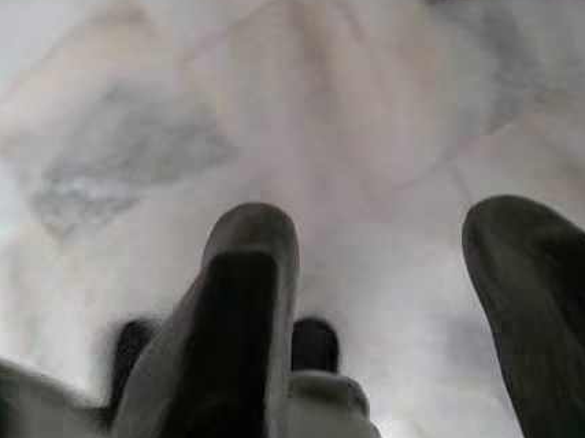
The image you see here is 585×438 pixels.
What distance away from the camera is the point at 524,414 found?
7.5cm

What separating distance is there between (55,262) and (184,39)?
0.318 metres

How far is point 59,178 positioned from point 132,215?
106 mm

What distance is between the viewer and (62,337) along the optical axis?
685mm

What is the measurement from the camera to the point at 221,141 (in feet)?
2.211

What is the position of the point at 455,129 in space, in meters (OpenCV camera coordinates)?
(0.192, -0.106, 0.644)

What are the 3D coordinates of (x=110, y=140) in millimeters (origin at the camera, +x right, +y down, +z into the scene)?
(-225, -98, 689)

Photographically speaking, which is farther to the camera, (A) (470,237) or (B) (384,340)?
(B) (384,340)

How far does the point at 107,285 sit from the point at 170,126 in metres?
0.208

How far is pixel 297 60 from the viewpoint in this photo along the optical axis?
2.196ft

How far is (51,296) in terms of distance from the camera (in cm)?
68.9

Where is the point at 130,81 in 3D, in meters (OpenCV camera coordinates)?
(-0.201, -0.172, 0.691)

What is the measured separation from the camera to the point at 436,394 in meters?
0.633

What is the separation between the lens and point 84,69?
0.699 meters

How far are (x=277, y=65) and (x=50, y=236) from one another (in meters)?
0.351

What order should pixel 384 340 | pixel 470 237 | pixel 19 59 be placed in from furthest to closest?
pixel 19 59 > pixel 384 340 > pixel 470 237

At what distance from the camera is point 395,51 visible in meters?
0.657

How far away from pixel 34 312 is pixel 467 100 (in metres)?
0.583

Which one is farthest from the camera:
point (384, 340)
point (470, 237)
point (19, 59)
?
point (19, 59)

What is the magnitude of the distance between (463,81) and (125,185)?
42.7 cm

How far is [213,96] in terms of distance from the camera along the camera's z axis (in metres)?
0.678

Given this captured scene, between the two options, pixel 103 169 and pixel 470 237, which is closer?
pixel 470 237
